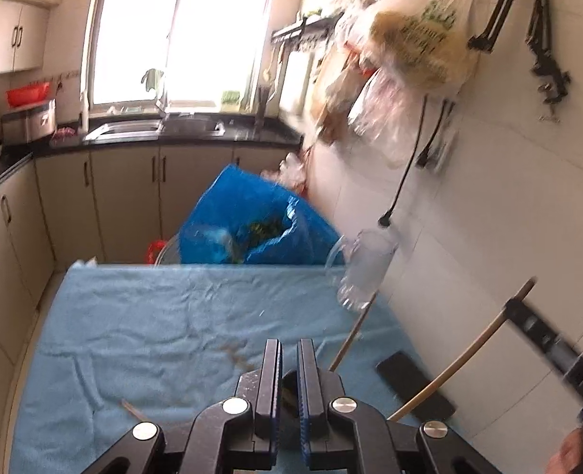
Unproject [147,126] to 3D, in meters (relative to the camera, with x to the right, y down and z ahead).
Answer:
(-0.813, -0.655, 1.448)

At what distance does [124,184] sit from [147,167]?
0.507 feet

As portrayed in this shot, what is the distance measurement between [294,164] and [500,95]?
93.3cm

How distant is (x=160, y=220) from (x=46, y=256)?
755 mm

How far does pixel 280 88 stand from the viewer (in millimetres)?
1643

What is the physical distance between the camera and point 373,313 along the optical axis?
1.933 ft

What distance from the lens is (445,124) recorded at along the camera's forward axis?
575mm

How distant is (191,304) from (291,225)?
349 mm

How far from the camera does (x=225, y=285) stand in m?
0.572

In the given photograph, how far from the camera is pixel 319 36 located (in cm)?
119.8

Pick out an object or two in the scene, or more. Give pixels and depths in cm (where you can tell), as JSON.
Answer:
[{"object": "dark holder cup", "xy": [290, 385]}, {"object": "blue bag", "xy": [252, 225], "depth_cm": 91.0}, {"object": "blue cloth", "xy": [149, 330], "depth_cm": 43.6}]

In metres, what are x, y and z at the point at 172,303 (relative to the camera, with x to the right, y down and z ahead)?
(-0.220, 0.119, 0.501)

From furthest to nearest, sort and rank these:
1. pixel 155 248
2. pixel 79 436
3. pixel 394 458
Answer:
pixel 155 248 → pixel 79 436 → pixel 394 458

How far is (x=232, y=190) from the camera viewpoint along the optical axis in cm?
81.2

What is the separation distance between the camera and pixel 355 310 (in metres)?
0.585

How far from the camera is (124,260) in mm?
1502

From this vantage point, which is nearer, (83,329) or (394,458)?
(394,458)

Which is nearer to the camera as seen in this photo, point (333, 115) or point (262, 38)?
point (333, 115)
